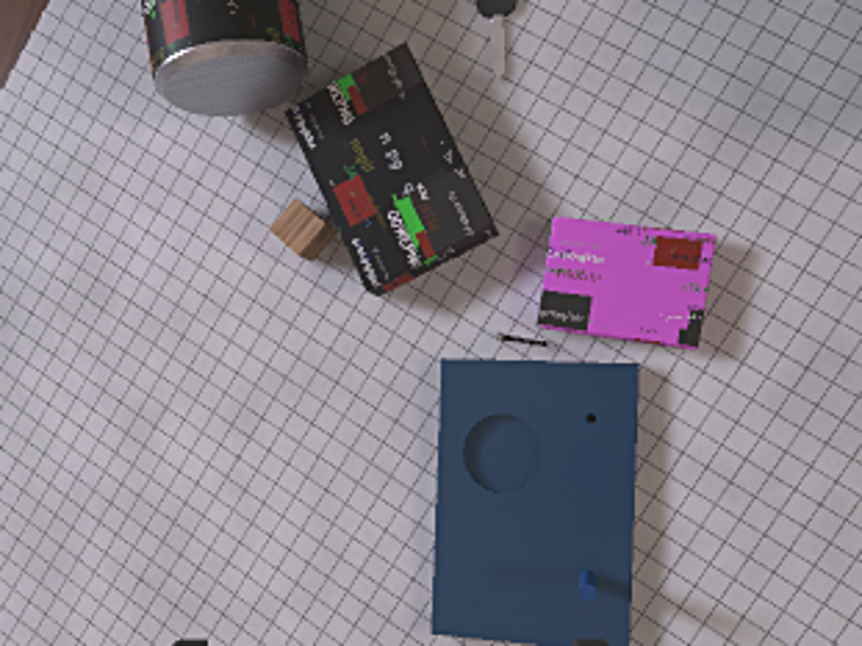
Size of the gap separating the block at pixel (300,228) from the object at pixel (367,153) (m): 0.005
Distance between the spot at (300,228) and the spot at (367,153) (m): 0.048
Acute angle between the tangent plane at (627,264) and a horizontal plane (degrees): 0
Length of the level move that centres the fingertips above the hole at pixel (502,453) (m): 0.021
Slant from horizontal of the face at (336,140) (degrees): 0
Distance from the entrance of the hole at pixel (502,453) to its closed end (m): 0.004
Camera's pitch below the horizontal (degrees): 78
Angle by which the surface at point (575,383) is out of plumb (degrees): 90
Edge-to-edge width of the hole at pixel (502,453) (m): 0.037
